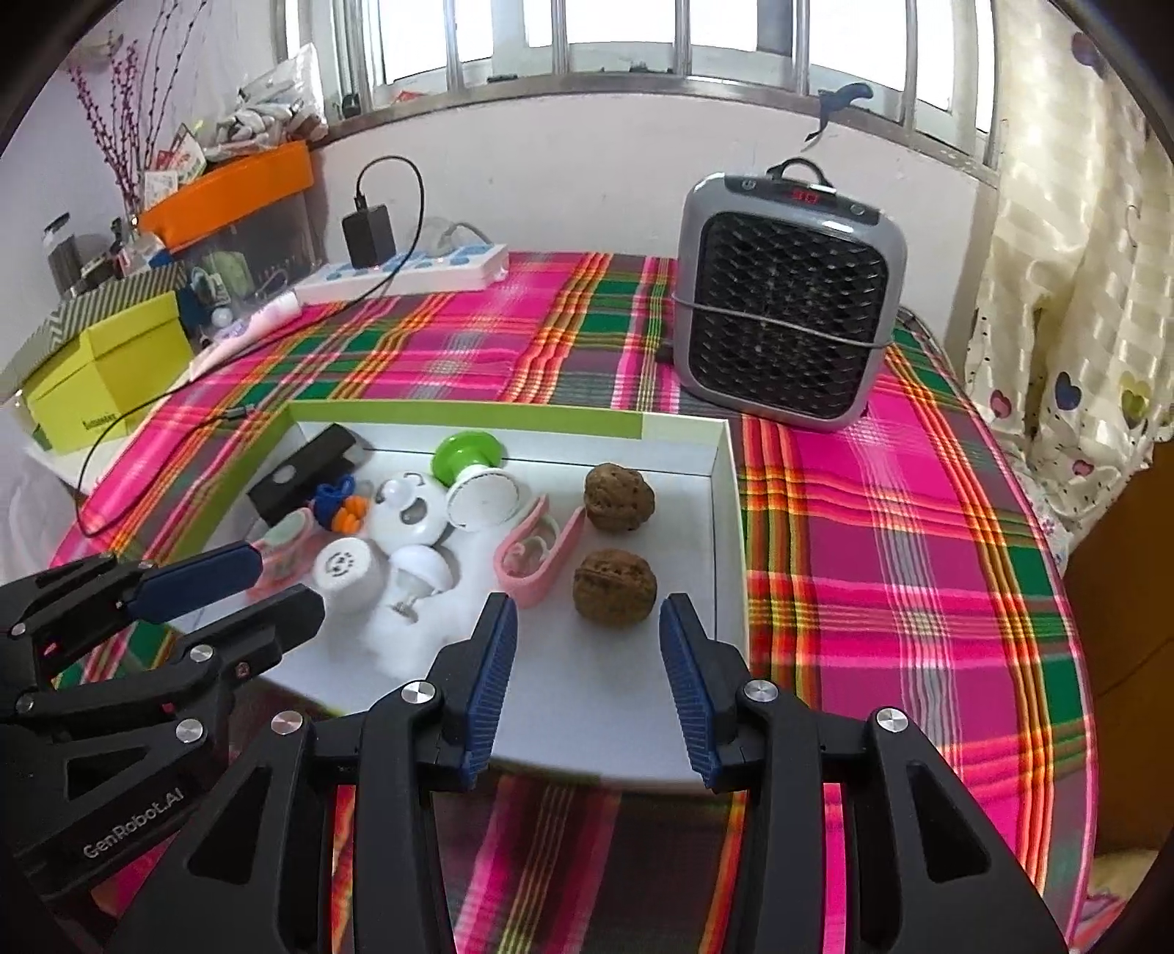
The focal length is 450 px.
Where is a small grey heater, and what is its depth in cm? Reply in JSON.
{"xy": [789, 269], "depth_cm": 17.6}
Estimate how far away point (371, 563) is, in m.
0.166
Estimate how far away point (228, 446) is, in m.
0.253
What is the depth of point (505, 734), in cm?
13.6
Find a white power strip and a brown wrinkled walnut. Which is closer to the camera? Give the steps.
White power strip: at (475, 266), depth ~ 37.4 cm
Brown wrinkled walnut: at (613, 591), depth ~ 15.2 cm
Depths: 15.2 < 37.4
Closer: brown wrinkled walnut
